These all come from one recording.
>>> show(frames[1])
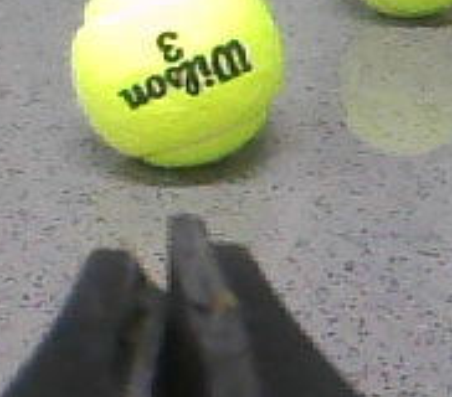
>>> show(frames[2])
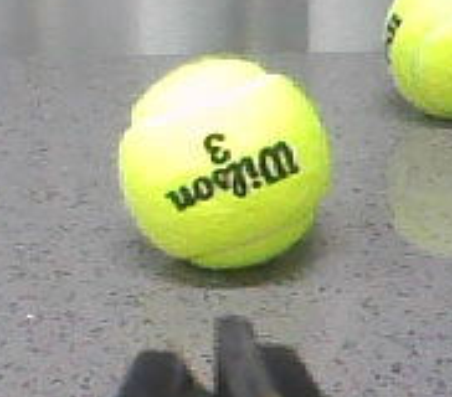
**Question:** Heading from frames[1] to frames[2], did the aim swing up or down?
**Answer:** up

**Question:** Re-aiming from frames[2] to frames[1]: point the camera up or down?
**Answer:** down

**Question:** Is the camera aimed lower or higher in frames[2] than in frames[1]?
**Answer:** higher

